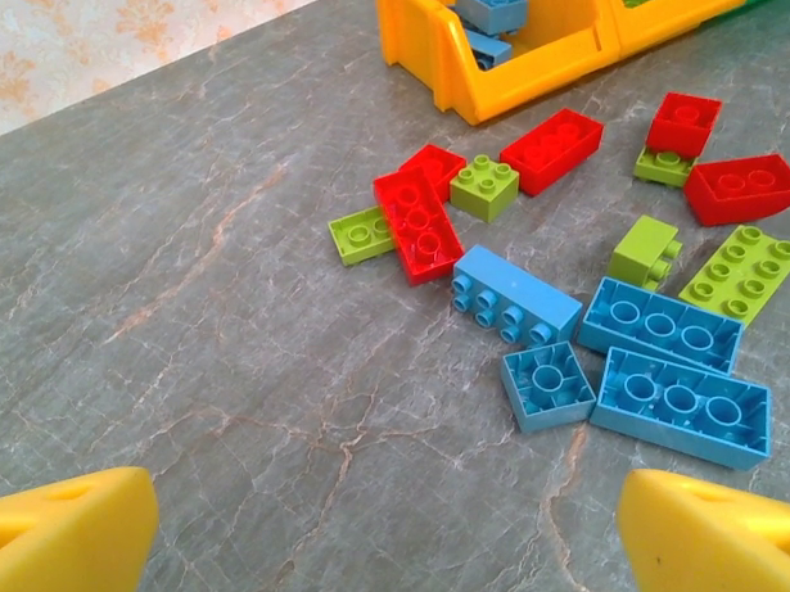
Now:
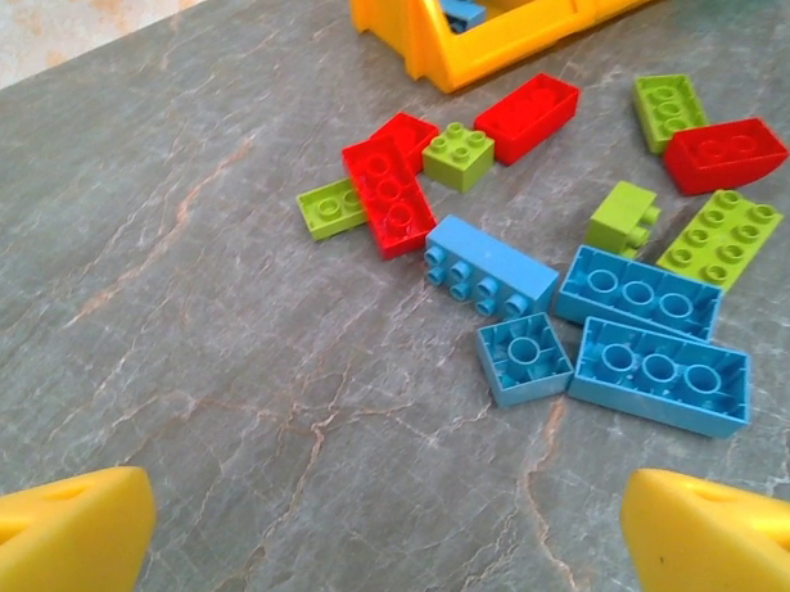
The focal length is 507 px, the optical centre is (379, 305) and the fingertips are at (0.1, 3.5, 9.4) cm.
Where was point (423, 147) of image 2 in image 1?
[450, 177]
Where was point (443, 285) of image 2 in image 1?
[469, 312]
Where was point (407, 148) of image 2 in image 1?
[436, 179]
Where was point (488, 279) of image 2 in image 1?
[513, 307]
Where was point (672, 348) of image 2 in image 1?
[693, 380]
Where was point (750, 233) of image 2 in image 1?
[772, 268]
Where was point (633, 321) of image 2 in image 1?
[655, 352]
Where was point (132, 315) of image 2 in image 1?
[170, 333]
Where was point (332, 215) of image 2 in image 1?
[362, 241]
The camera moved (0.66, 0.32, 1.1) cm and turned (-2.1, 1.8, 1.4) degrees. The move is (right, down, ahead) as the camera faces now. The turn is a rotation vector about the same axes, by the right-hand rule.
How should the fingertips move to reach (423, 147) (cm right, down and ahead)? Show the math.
Same point in image 1: (450, 177)
Lens distortion: small
With the camera's turn undone = (450, 177) rotated by (2.1, -1.8, -1.4) degrees = (431, 156)
Disparity in y = 156 - 147 = 9 px, too small to triangulate
Depth: about 30.6 cm
Right of the camera = (x - centre x) * depth / focal length = (423 - 379) * 30.6 / 507 = 2.7 cm
Down from the camera = (y - centre y) * depth / focal length = (147 - 305) * 30.6 / 507 = -9.5 cm
Offset = (right, down, depth) - fingertips = (2.7, -9.5, 30.6) - (0.1, 3.5, 9.4) = (2.6, -13.0, 21.2) cm
Would the fingertips close on that exact spot? no
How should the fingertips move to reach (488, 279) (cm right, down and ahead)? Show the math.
Same point in image 1: (513, 307)
Lens distortion: small
With the camera's turn undone = (513, 307) rotated by (2.1, -1.8, -1.4) degrees = (496, 285)
Disparity in x = 496 - 488 = 8 px, too small to triangulate
Depth: about 23.6 cm
Right of the camera = (x - centre x) * depth / focal length = (488 - 379) * 23.6 / 507 = 5.1 cm
Down from the camera = (y - centre y) * depth / focal length = (279 - 305) * 23.6 / 507 = -1.2 cm
Offset = (right, down, depth) - fingertips = (5.1, -1.2, 23.6) - (0.1, 3.5, 9.4) = (5.0, -4.7, 14.2) cm
Would the fingertips close on that exact spot? no
